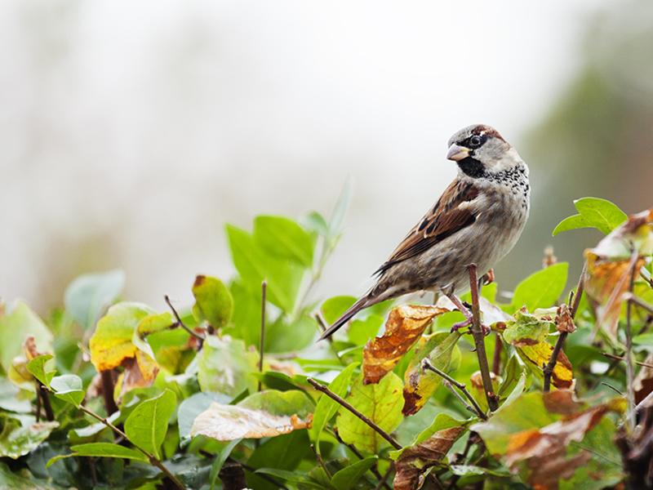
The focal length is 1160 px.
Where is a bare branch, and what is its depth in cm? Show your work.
Position in the image: (480, 340)
Endpoints: (468, 265), (491, 411)
Size in the image = √((491 - 468)² + (411 - 265)²) = 148 px
True size ≈ 7.2 cm
Depth = focal length × true size / size in the image = 1160 × 7.2 / 148 = 56.4 cm
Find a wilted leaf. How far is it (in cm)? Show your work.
Position in the image: (255, 416)
Endpoints: (191, 429), (311, 407)
Size in the image = √((311 - 191)² + (429 - 407)²) = 122 px
True size ≈ 6.5 cm
Depth = focal length × true size / size in the image = 1160 × 6.5 / 122 = 61.8 cm
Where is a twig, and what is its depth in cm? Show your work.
Position in the image: (630, 345)
Endpoints: (630, 429), (633, 248)
Size in the image = √((633 - 630)² + (429 - 248)²) = 181 px
True size ≈ 7.5 cm
Depth = focal length × true size / size in the image = 1160 × 7.5 / 181 = 48.1 cm
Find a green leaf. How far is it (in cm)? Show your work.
Position in the image: (101, 452)
Endpoints: (47, 461), (144, 454)
Size in the image = √((144 - 47)² + (461 - 454)²) = 97 px
True size ≈ 5.1 cm
Depth = focal length × true size / size in the image = 1160 × 5.1 / 97 = 61.0 cm
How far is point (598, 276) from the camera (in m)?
0.501
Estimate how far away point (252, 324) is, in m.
0.857
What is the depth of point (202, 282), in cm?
70.6
